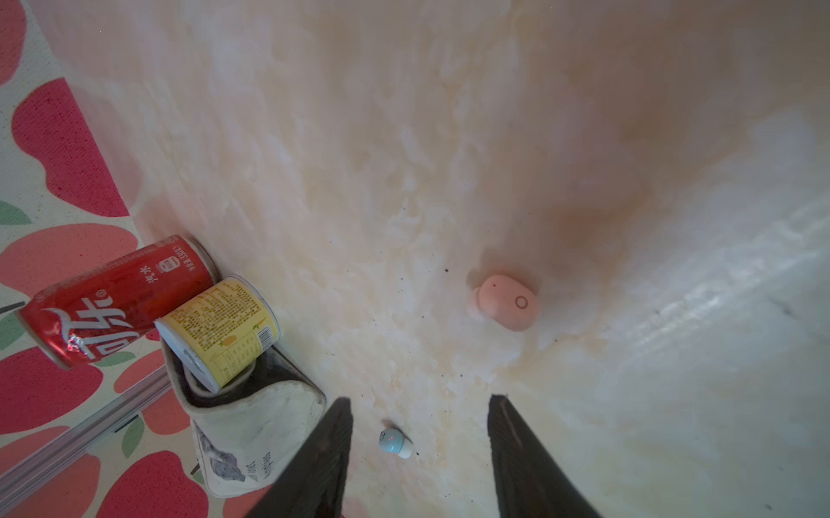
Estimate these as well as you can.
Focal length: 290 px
Prompt: Drawing a vertical line through the pink earbud @ (502, 301), how many of the yellow can @ (220, 330) and the pink earbud @ (502, 301) lie strictly to its left in the picture: one or none?
Response: one

Prompt: Name the side of the yellow can @ (220, 330) where the pink earbud @ (502, 301) is, right or left.
Response: right

